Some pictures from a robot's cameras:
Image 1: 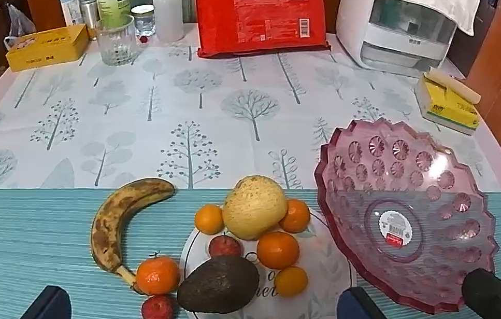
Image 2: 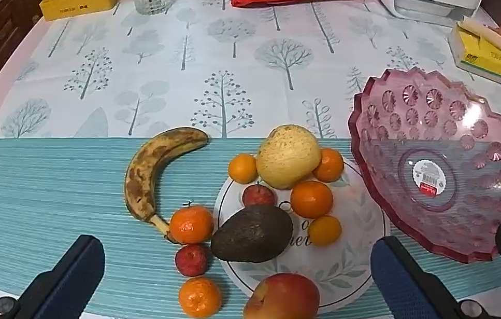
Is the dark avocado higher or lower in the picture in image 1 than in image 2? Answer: lower
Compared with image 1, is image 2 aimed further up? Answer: no
